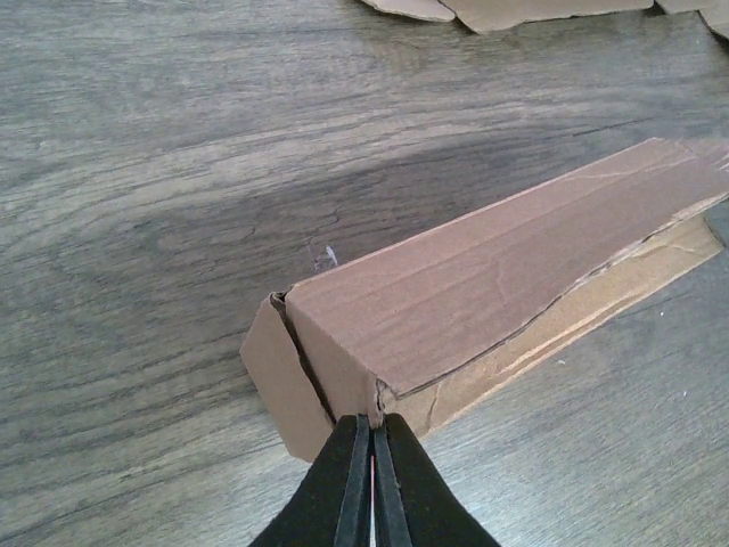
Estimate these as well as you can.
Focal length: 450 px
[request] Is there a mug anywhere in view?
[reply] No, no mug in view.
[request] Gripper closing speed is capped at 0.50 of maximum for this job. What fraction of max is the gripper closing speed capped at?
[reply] The closing speed is capped at 0.50 of maximum.
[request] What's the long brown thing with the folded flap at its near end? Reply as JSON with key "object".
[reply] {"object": "cardboard box"}
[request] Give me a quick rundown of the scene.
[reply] A long, narrow piece of folded brown cardboard lies diagonally on a grey wood-grain surface, with a flap sticking out at its near end. Dark gripper fingers come in from the bottom, right at its near corner. More cardboard pieces show along the top edge.
[request] Quick one: depth of pixel <434, 393>?
[reply] ~12.5 cm
